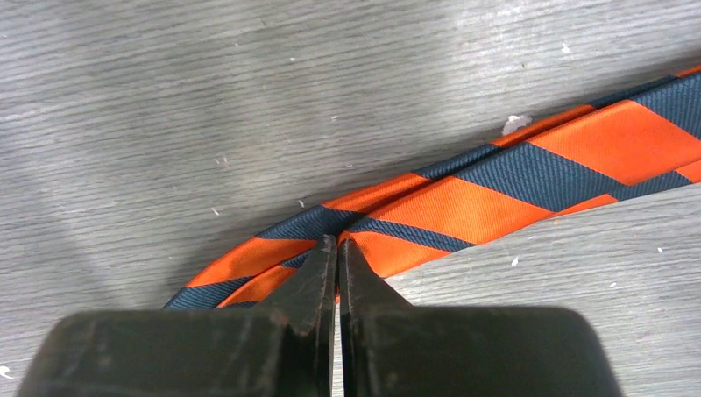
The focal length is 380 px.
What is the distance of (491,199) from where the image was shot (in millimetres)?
136

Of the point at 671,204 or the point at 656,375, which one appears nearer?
the point at 671,204

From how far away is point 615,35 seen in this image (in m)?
0.119

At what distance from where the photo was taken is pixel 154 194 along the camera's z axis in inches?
5.74

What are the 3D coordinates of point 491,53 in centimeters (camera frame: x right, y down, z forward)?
(4.5, -4.6, 12.2)

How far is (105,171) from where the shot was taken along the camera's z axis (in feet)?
0.462

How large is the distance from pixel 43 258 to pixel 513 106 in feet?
0.655

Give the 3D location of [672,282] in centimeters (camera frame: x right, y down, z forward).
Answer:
(14.6, 3.8, 17.1)

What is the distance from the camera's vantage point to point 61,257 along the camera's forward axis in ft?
0.527

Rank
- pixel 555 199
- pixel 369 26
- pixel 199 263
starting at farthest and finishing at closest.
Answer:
pixel 199 263, pixel 555 199, pixel 369 26

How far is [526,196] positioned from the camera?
13.6cm

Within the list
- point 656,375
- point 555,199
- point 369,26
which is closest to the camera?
point 369,26

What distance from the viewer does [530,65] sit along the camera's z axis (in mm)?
124

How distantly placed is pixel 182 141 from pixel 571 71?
135mm

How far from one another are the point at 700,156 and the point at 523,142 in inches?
2.43

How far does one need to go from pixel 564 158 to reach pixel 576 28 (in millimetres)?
41

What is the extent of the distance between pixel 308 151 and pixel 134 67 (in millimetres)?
63

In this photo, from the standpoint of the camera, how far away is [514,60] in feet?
0.403

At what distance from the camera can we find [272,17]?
0.379ft

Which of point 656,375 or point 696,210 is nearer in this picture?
point 696,210

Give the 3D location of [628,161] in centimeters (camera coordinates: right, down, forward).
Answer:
(9.6, -1.3, 13.1)

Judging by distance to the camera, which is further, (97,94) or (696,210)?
(696,210)

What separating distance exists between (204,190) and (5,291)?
0.376ft
